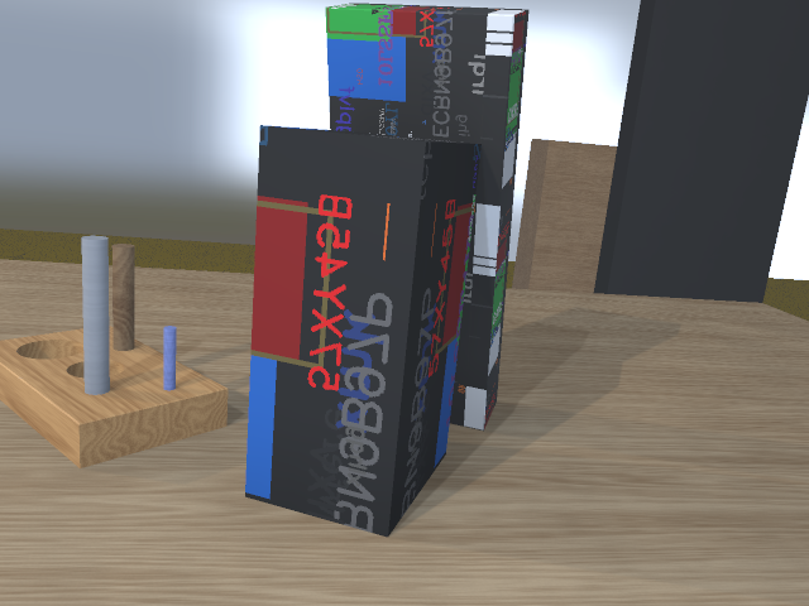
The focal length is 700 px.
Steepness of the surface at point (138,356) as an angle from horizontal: 0°
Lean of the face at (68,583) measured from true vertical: 90°
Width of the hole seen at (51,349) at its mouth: 3 centimetres
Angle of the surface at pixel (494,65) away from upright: 14°
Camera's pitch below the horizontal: 14°
